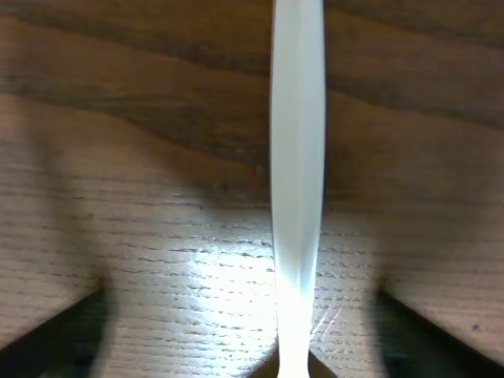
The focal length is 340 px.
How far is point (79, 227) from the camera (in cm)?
8.6
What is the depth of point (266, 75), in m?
0.07
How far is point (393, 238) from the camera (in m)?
0.09
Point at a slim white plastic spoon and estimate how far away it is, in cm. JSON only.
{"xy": [297, 77], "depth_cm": 7.0}
